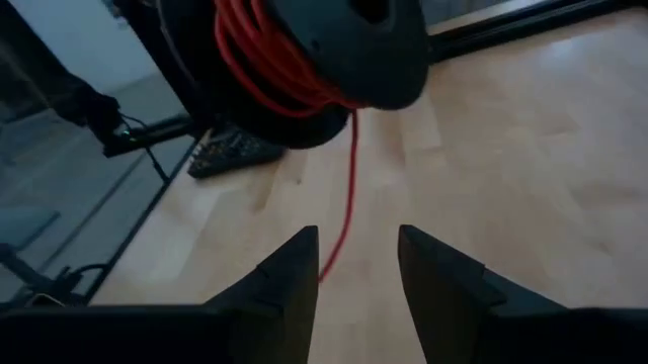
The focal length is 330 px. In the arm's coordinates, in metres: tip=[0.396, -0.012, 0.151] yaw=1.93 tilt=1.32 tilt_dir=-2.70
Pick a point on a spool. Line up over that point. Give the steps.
Spool: at (313, 51)
Going straight down, the gripper lands at: (358, 239)
Offset right in the picture ≈ 0.006 m (measured in the arm's xy plane; from this camera angle, the point appears left of the landing spot)
Offset up in the picture ≈ -0.003 m
Picture right, in the arm's axes = (cos(yaw), sin(yaw)) = (cos(1.93), sin(1.93)) = (-0.352, 0.936)
Picture up, in the arm's axes = (-sin(yaw), cos(yaw)) = (-0.936, -0.352)
Move = offset right × picture right + offset up × picture up = 0.006 × (-0.352, 0.936) + (-0.003) × (-0.936, -0.352) = (0.001, 0.007) m
New position = tip + move = (0.396, -0.012) + (0.001, 0.007) = (0.397, -0.005) m
Distance to move = √(0.001² + 0.007²) = 0.007 m
Already lined up (within 0.02 m)? 0.007 < 0.02, so yes
